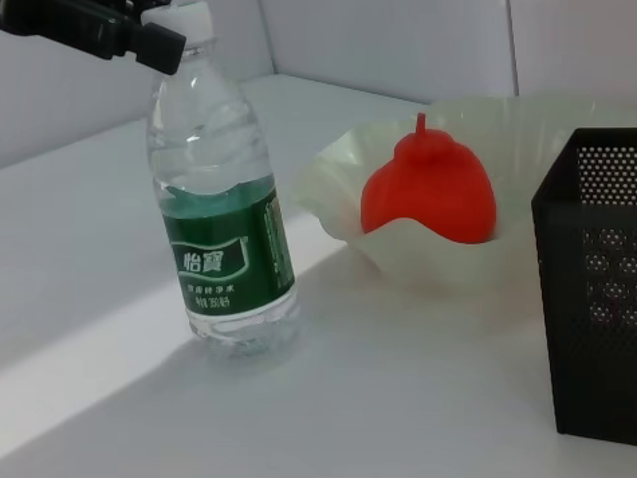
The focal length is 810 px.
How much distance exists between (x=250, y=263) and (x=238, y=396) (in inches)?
2.69

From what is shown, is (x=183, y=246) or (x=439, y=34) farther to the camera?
(x=439, y=34)

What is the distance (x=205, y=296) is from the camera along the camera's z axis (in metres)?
0.414

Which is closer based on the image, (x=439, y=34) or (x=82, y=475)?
(x=82, y=475)

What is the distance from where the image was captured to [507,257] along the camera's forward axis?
1.391ft

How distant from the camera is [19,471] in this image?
40.1 cm

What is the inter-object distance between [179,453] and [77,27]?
0.654 feet

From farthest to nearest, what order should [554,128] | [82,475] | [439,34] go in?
[439,34] > [554,128] > [82,475]

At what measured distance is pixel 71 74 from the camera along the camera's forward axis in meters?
0.875

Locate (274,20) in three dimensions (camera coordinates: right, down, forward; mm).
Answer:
(-52, -256, 949)

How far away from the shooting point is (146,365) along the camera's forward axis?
1.511 ft

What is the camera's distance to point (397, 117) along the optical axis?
756 millimetres

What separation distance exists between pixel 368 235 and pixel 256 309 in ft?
0.237

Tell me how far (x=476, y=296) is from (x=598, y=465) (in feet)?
0.468

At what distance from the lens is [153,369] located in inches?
17.96

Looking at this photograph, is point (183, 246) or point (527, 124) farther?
point (527, 124)

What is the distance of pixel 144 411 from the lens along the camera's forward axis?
42.3 cm

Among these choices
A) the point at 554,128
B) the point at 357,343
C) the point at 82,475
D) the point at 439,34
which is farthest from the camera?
the point at 439,34

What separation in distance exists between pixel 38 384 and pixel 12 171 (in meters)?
0.432

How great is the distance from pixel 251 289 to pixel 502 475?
0.152 metres

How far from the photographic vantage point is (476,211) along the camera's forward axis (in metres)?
0.484

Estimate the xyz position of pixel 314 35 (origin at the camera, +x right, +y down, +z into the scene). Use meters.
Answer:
(-0.004, -0.225, 0.890)

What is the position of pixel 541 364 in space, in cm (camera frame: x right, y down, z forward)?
(10.6, 6.0, 38.9)
